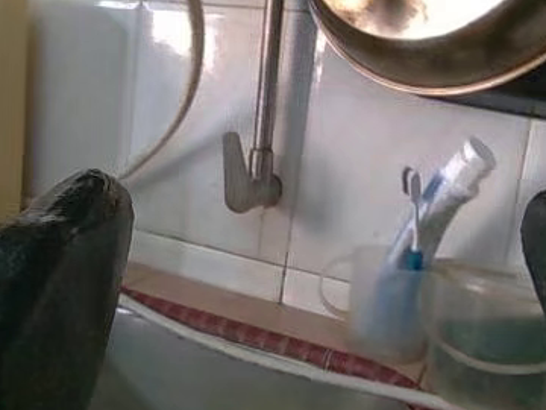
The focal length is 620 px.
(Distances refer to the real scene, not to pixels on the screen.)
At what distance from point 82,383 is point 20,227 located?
22mm

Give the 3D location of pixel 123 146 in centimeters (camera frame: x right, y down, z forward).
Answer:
(-15.8, -6.2, 64.2)

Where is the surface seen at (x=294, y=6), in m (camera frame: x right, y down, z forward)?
(0.020, -0.179, 0.541)

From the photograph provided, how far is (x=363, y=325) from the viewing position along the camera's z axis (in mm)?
498

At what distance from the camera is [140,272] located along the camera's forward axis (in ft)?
2.066

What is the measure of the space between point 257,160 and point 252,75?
88 mm

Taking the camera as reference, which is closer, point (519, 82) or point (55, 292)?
point (55, 292)

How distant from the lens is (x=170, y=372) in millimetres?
541

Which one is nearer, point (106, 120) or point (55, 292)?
point (55, 292)

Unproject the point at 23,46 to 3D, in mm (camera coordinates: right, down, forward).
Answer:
(-263, -167, 633)

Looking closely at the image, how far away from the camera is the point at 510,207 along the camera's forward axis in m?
0.500

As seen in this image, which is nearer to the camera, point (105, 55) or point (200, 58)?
point (200, 58)

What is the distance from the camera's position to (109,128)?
2.118ft

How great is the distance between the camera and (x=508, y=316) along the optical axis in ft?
1.313

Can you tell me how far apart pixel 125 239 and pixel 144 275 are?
0.539 metres

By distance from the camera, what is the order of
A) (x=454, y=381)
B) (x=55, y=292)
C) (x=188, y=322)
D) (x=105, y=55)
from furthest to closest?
(x=105, y=55) → (x=188, y=322) → (x=454, y=381) → (x=55, y=292)

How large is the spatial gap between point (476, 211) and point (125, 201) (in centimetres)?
45.6

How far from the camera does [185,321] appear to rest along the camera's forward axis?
0.539 metres

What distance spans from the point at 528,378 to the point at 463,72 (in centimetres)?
21.6

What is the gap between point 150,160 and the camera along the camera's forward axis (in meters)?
0.631

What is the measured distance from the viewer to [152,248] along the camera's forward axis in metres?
0.645

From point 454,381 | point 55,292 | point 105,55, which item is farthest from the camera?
point 105,55

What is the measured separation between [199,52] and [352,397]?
0.969 feet
